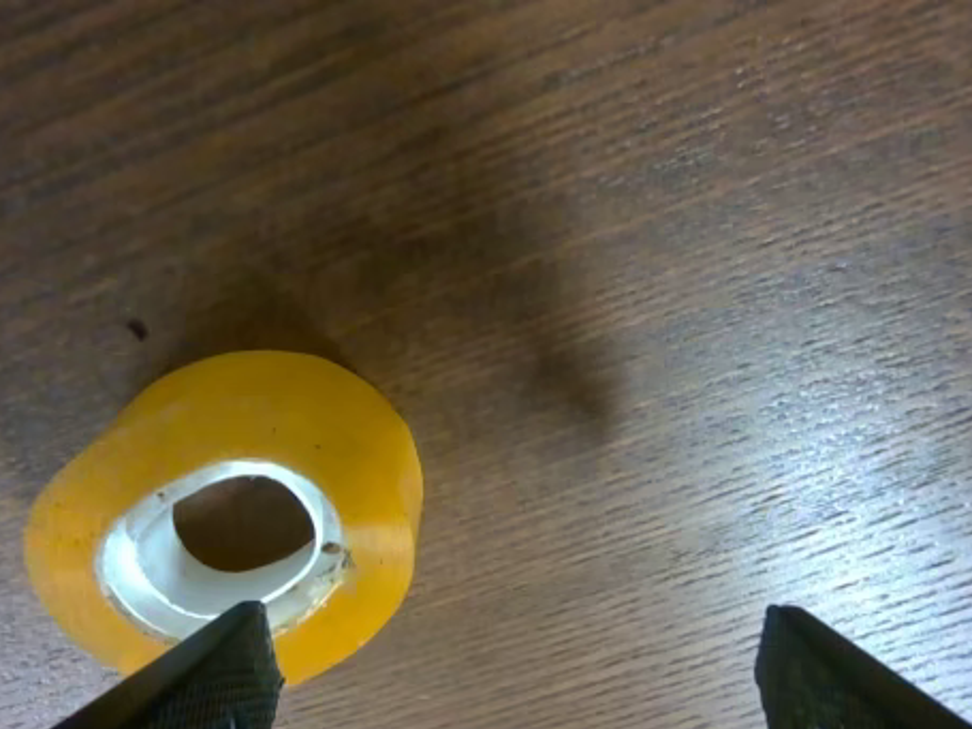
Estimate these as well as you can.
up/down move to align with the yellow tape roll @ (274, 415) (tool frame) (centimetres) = up by 2.7
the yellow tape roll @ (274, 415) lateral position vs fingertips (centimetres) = left by 3.4
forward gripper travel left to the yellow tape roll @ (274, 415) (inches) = 0.5
